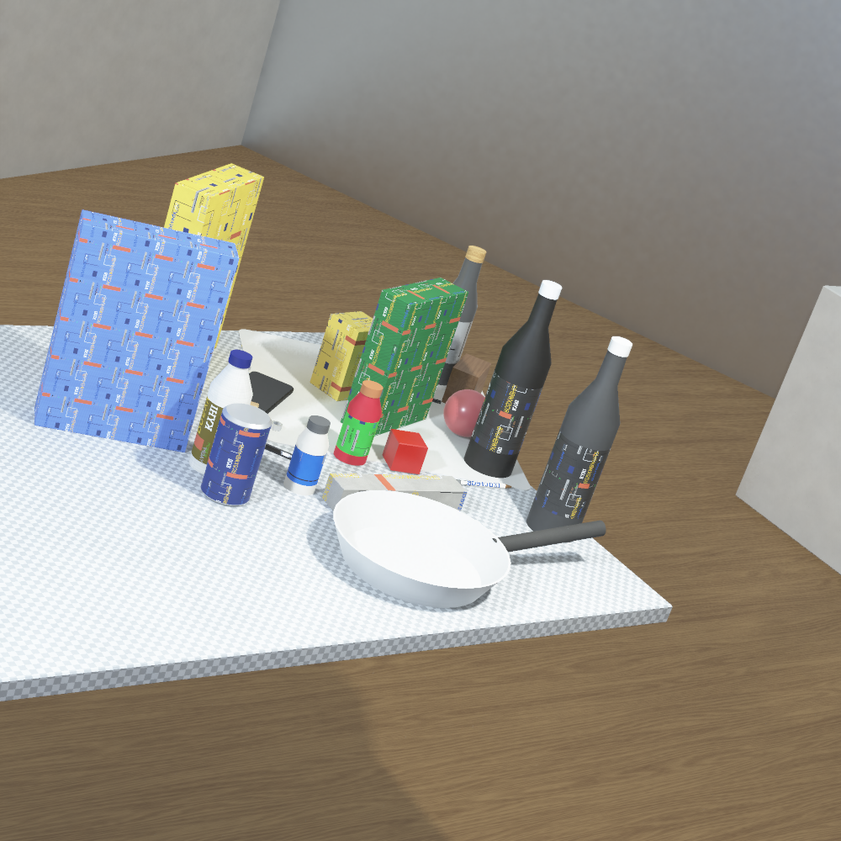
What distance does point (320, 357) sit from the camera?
8.965ft

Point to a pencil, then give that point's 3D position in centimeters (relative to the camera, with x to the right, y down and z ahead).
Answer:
[483, 484], at (9.3, 9.4, 259.5)

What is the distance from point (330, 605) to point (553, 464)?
47.1 cm

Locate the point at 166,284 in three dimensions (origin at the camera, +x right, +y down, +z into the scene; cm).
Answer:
(-32.9, -17.6, 229.2)

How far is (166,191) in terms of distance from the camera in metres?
6.039

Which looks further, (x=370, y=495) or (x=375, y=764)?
(x=375, y=764)

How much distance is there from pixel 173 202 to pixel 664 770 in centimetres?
174.8

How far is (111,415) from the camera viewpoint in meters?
2.360

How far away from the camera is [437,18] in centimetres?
630.5

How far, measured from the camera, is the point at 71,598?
1.992 metres

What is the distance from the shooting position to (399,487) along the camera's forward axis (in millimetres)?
2418

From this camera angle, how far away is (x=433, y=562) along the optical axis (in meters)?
2.329

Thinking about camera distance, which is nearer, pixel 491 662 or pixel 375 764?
pixel 375 764

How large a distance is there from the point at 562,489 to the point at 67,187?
3.659 m

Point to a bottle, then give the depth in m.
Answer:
(581, 446), 2.451 m

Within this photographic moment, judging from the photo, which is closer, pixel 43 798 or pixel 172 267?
pixel 172 267

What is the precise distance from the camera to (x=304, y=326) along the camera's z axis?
5287 millimetres

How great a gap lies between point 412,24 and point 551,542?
4278mm

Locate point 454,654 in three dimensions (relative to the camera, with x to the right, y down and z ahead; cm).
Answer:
(7.3, 50.3, 380.8)
